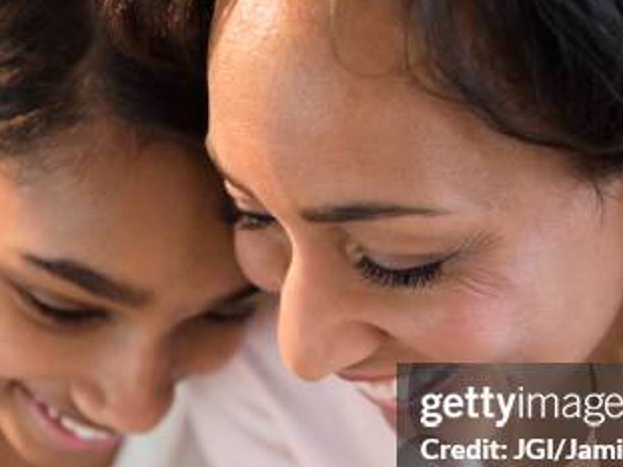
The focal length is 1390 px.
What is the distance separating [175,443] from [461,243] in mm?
428

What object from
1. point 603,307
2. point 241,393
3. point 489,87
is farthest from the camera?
point 241,393

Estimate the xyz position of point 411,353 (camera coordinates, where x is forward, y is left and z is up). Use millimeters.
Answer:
(721, -52, -62)

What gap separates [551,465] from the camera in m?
0.82

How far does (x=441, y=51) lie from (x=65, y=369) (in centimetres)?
34

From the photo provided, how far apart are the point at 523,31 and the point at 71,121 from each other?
0.27 meters

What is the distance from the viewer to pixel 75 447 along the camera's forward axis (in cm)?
89

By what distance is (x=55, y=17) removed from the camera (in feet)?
2.45

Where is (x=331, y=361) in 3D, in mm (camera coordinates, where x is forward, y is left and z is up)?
(706, -10, -65)

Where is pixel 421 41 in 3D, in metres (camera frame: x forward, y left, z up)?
(0.60, -0.05, 0.08)

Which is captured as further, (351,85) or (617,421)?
(617,421)

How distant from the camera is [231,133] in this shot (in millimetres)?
644

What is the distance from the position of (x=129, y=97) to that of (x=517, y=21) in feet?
0.76

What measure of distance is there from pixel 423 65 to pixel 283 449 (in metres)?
0.43

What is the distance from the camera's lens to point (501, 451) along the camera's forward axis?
0.83 m

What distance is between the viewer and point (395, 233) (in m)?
0.64

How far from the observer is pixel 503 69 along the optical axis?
609 mm

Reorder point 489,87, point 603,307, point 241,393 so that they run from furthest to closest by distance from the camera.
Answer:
point 241,393, point 603,307, point 489,87

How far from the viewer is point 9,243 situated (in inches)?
30.5

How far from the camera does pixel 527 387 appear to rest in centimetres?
75

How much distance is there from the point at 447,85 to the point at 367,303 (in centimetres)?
13

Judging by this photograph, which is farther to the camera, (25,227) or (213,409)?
(213,409)

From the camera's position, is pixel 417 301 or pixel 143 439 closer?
pixel 417 301
